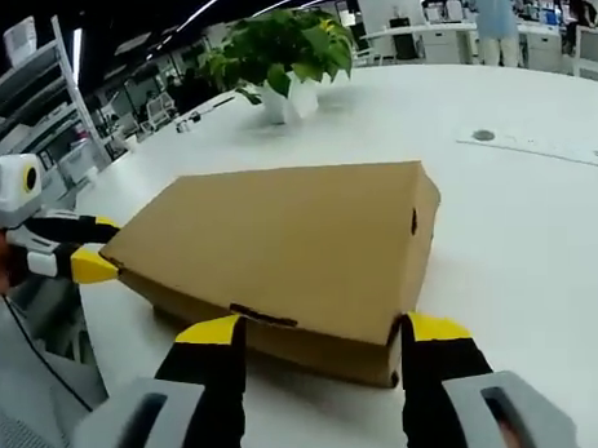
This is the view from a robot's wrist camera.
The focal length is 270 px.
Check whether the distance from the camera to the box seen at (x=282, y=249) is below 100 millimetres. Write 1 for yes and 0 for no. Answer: 0
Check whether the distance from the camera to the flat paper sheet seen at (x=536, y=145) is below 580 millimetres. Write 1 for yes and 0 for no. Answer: 1
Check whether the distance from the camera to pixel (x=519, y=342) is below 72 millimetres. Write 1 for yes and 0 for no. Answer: 0
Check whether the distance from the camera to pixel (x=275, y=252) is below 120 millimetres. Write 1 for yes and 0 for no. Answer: 0
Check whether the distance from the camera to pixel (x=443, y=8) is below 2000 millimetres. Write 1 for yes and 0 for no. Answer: 0
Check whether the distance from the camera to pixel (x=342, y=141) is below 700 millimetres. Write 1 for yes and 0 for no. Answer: 1
